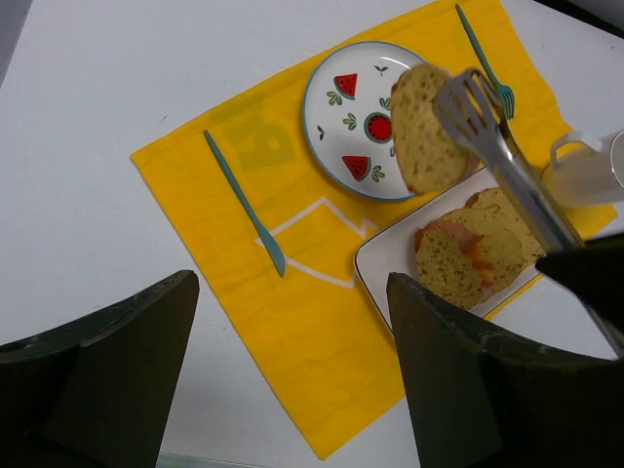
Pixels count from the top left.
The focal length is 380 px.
Query: How far does the spot at pixel column 71, row 367 sit from the spot at pixel column 168, row 153 (centimetres)? Leave out the unit.
Result: 39.4
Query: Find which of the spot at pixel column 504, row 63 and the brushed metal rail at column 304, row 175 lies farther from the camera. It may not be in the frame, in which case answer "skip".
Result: skip
Query: Where in the image do you see a bread slice, and how far from the camera (in centimetres)? It may not be in the frame, in which case answer "skip".
Result: column 420, row 132, 34.2 centimeters
Query: In terms of distance from the camera, does the spot at pixel column 485, row 169 exceed the spot at pixel column 113, row 270? (Y/N)
Result: Y
Query: Distance of the plate at column 327, row 136 from the lens (centimetres)? Leave out the unit. It may not be in the frame, in which case answer "skip".
Result: 46.6
